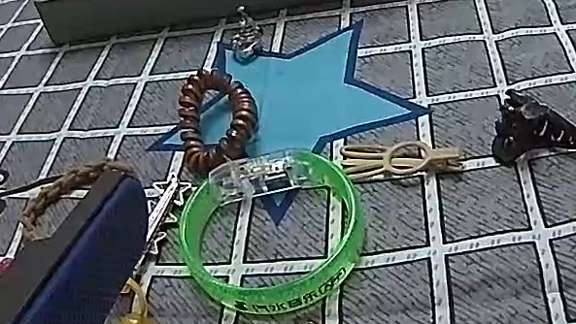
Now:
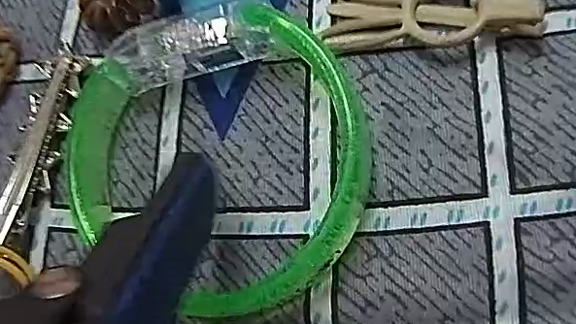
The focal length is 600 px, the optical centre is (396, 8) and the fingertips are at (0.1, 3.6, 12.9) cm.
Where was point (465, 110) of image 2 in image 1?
[418, 207]
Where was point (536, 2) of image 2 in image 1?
[456, 150]
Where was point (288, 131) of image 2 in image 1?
[316, 221]
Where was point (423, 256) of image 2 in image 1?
[393, 277]
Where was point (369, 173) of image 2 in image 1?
[363, 239]
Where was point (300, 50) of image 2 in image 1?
[326, 174]
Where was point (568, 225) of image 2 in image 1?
[477, 255]
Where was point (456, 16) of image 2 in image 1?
[413, 161]
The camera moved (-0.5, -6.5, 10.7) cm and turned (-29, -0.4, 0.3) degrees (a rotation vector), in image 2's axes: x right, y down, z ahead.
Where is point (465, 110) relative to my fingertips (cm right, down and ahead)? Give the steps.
In image 1: (418, 207)
Lens distortion: small
With the camera's turn undone = (418, 207) rotated by (29, 0.4, -0.3) degrees = (422, -105)
Shift in y = -105 - 110 = -215 px
Pixels from centre = -105 - 8 = -113 px
Depth = (focal length * move down - pixels from centre * move ahead) / shift = (600 * (-6.5) - (-113) * 10.7) / (-215) = (-3900 - (-1209.1)) / (-215) = -2690.9 / (-215) = 12.5 cm
Right of the camera = (x - centre x) * depth / focal length = (465 - 396) * 12.5 / 600 = 1.4 cm
Down from the camera = (y - centre y) * depth / focal length = (110 - 8) * 12.5 / 600 = 2.1 cm
From the fingertips = (right, down, depth) - fingertips = (1.4, 2.1, 12.5) - (0.1, 3.6, 12.9) = (1.3, -1.5, -0.4) cm
Between the fingers? maybe
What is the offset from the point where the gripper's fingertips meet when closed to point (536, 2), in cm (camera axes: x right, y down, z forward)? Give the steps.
In image 1: (456, 150)
Lens distortion: small
With the camera's turn undone = (456, 150) rotated by (29, 0.4, -0.3) degrees = (461, -161)
Shift in y = -161 - 2 = -163 px
Pixels from centre = -161 - 8 = -169 px
Depth = (focal length * move down - pixels from centre * move ahead) / shift = (600 * (-6.5) - (-169) * 10.7) / (-163) = (-3900 - (-1808.3)) / (-163) = -2091.7 / (-163) = 12.8 cm
Right of the camera = (x - centre x) * depth / focal length = (536 - 396) * 12.8 / 600 = 3.0 cm
Down from the camera = (y - centre y) * depth / focal length = (2 - 8) * 12.8 / 600 = -0.1 cm
From the fingertips = (right, down, depth) - fingertips = (3.0, -0.1, 12.8) - (0.1, 3.6, 12.9) = (2.9, -3.7, -0.1) cm
Between the fingers? no
